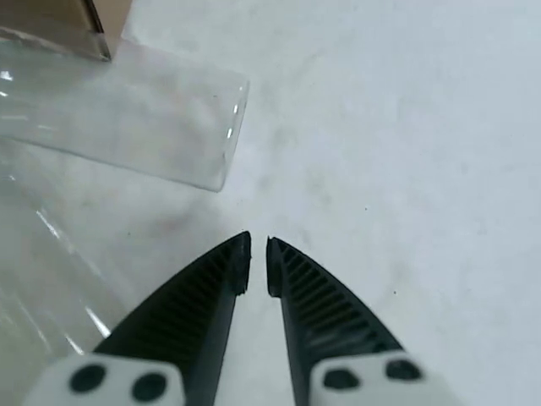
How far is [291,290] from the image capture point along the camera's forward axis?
0.111 meters

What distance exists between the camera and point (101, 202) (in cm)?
16.6

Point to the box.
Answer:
[77,19]

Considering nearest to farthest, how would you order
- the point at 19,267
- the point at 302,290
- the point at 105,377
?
1. the point at 105,377
2. the point at 302,290
3. the point at 19,267

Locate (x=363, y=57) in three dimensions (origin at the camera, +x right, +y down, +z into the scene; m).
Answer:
(0.048, -0.082, 0.217)

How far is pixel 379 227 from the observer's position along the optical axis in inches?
7.49

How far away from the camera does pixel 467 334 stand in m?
0.184

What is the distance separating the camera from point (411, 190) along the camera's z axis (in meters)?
0.201

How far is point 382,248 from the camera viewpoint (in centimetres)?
18.7

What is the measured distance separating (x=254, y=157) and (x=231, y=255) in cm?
7.3

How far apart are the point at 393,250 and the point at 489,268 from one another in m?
0.052

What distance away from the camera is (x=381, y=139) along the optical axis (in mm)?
205

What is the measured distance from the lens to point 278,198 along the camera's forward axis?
0.605 ft

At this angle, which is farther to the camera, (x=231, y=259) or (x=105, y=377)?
(x=231, y=259)

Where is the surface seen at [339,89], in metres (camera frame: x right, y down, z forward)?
(0.033, -0.062, 0.207)

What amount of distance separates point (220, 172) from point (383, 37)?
0.422 ft

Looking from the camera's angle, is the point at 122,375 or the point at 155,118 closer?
the point at 122,375

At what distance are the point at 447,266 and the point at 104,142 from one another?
0.570 feet
